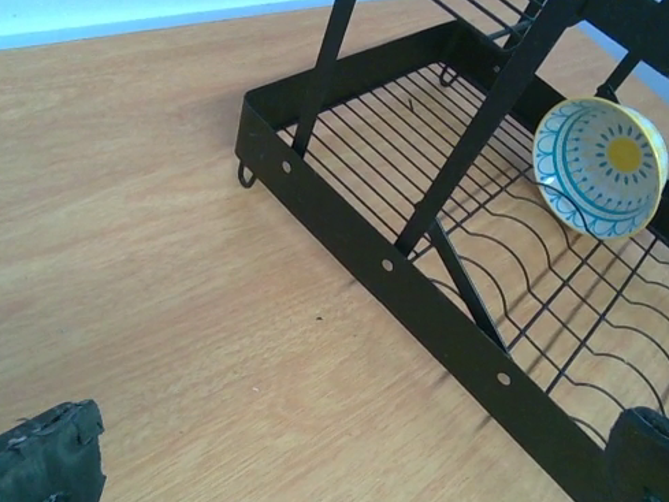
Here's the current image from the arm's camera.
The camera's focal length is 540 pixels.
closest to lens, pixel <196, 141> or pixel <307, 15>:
pixel <196, 141>
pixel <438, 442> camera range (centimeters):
33.3
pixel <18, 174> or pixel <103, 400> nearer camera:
pixel <103, 400>
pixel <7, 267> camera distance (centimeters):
32.5
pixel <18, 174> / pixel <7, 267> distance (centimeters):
7.4
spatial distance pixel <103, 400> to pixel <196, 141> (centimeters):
21.1
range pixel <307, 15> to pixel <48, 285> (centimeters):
39.3
